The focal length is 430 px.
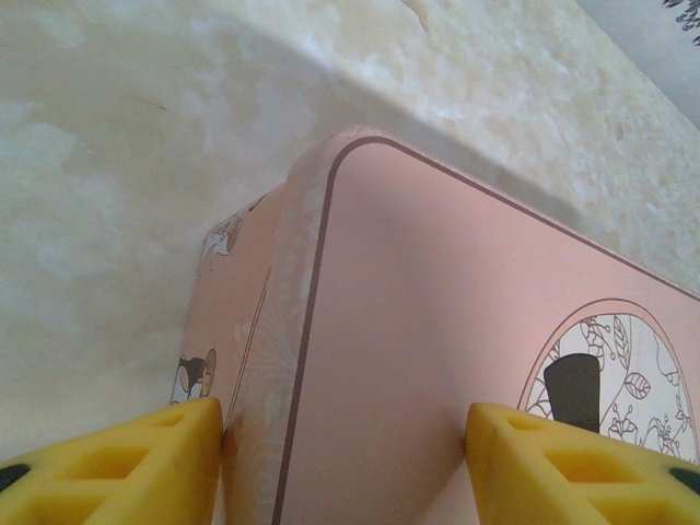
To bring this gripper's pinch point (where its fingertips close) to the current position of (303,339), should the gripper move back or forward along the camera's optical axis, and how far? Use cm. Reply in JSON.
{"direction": "back", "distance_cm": 1.8}

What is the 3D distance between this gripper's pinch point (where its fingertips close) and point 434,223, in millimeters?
48

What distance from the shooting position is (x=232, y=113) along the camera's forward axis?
6.52 inches

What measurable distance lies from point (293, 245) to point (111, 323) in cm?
8.6

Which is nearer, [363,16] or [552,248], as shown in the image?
[552,248]

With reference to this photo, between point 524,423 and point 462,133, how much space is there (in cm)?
19.2

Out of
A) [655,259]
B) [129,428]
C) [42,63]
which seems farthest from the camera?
[655,259]

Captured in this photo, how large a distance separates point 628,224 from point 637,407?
25.5 centimetres

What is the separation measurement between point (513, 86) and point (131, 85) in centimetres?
22.8

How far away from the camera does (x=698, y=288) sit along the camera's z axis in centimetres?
40.9

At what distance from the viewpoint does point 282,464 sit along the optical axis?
7.1 centimetres

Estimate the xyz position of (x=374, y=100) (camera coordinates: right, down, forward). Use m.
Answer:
(0.015, -0.080, 0.207)

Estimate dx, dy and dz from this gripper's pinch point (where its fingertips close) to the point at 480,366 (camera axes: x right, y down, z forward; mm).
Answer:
(31, -11, 5)

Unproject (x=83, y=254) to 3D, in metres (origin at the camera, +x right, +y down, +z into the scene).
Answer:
(-0.081, -0.004, 0.133)

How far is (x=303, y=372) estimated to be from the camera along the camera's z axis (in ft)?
0.245

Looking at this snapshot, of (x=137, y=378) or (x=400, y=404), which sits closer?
(x=400, y=404)

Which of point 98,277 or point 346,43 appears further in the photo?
point 346,43

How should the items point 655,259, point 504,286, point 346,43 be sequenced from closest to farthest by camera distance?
point 504,286 < point 346,43 < point 655,259

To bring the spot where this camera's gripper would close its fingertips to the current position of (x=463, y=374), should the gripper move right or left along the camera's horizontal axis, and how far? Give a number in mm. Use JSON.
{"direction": "right", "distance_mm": 26}

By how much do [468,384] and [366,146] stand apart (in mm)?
57

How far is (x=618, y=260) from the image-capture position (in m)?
0.140

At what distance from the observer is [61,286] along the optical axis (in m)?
0.129

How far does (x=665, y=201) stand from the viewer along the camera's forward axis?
38.9 centimetres

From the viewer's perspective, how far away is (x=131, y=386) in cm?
13.6

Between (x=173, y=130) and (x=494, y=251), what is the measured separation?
0.117 metres

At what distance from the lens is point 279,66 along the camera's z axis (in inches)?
7.06

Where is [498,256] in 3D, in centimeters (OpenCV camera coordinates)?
(3.8, -0.2, 10.6)
